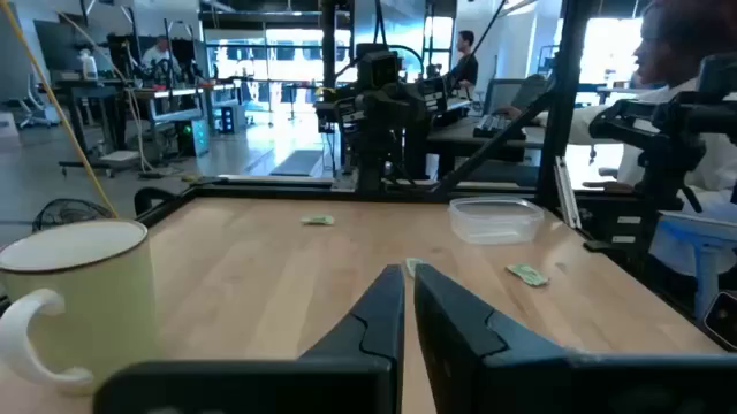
fingertip-to-mug @ <77, 321> lateral offset:
left 23.1 centimetres
the mug @ <77, 321> forward distance from tips along the tool axis:
13.4 centimetres
